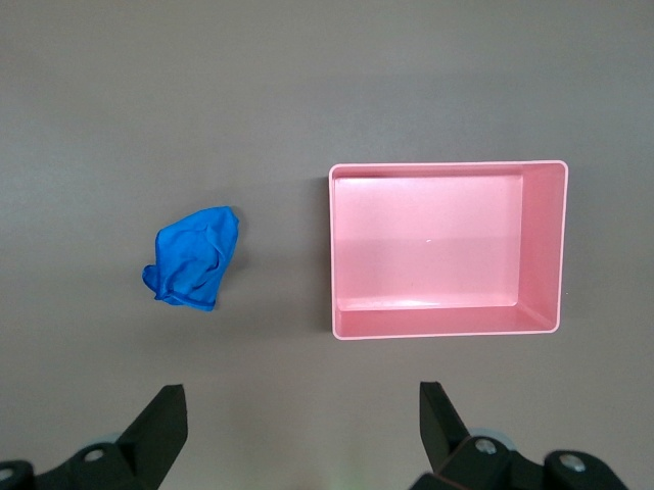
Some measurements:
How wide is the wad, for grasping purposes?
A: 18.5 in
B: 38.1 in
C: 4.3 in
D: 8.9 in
C

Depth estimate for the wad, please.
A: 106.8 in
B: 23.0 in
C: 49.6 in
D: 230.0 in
B

